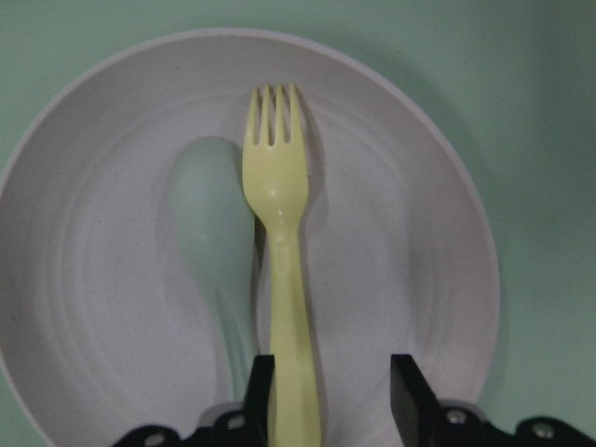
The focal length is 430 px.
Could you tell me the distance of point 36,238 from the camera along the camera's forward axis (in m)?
0.18

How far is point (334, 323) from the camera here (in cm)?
18.8

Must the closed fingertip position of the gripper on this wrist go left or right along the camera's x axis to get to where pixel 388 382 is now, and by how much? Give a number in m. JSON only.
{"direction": "right", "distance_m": 0.027}

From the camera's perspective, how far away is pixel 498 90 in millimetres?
172

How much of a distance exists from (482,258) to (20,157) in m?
0.18

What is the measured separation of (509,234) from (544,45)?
0.248 feet

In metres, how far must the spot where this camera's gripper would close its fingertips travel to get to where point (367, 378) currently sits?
0.04

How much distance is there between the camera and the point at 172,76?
0.16 meters

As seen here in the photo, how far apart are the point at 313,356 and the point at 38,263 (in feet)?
0.41

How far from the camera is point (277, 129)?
16.8 cm

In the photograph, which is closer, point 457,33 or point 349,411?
point 457,33

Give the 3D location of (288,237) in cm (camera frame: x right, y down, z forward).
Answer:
(-0.5, 0.5, 17.8)

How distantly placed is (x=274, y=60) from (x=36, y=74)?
0.361 feet

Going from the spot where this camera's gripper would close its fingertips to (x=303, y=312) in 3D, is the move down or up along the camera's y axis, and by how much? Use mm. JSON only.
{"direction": "up", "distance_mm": 21}

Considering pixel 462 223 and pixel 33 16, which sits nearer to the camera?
pixel 462 223

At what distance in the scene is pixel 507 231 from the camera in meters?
0.18

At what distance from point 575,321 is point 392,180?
0.10 metres

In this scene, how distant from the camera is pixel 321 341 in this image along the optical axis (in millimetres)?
190

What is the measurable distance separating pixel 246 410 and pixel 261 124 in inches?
4.09

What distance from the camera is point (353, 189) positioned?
0.18m

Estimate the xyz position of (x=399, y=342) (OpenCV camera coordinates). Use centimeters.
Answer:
(4.3, 5.0, 18.4)

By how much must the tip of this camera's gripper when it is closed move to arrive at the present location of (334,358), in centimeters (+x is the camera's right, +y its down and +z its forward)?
(0.3, 0.1, 3.0)

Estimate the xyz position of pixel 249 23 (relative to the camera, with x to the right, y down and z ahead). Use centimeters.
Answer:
(-2.1, -8.3, 17.8)

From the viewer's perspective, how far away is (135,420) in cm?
20.2

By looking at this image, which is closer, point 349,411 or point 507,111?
point 507,111
